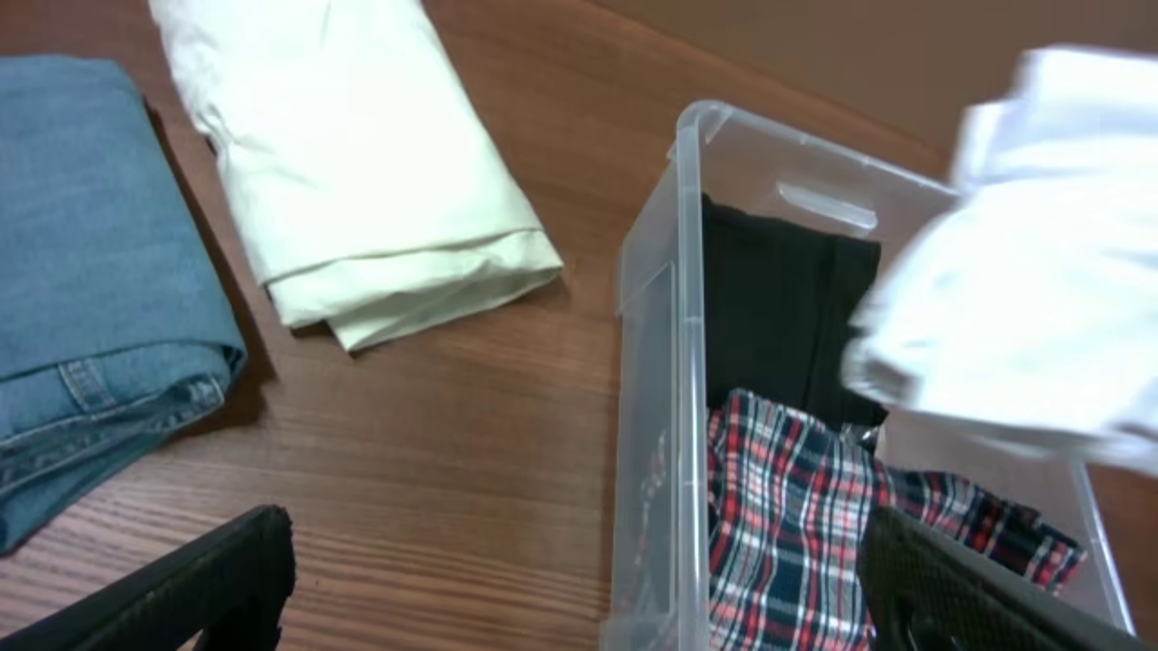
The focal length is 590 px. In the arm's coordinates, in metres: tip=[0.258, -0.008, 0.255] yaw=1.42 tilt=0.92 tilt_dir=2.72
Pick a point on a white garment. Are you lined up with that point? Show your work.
White garment: at (1032, 255)
Where the gripper would land if lowered vertically: (419, 568)
Gap right in the picture ≈ 0.233 m
Gap up in the picture ≈ 0.130 m
Picture right, in the arm's axes = (cos(yaw), sin(yaw)) = (cos(1.42), sin(1.42)) = (0.150, 0.989)
Picture up, in the arm's axes = (-sin(yaw), cos(yaw)) = (-0.989, 0.150)
Move = gap right × picture right + gap up × picture up = 0.233 × (0.150, 0.989) + 0.130 × (-0.989, 0.150) = (-0.094, 0.250) m
Goal = tip + move = (0.258, -0.008) + (-0.094, 0.250) = (0.164, 0.242) m
Distance to move = √((-0.094)² + 0.250²) = 0.267 m
Lined up (within 0.02 m)? 0.267 ≥ 0.02, so no
